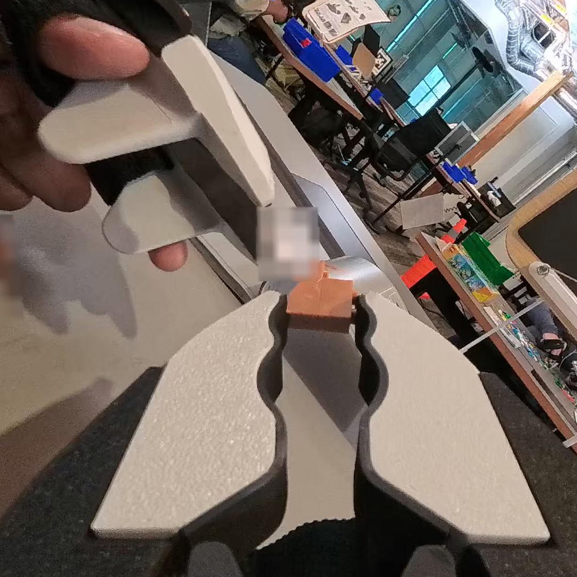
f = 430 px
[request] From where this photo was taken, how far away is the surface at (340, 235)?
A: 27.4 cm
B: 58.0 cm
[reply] B
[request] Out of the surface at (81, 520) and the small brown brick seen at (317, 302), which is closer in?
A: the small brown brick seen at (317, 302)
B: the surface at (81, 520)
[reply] B
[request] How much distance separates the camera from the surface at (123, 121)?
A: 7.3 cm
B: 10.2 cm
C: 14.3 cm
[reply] C
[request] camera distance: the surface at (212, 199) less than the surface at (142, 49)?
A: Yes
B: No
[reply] B
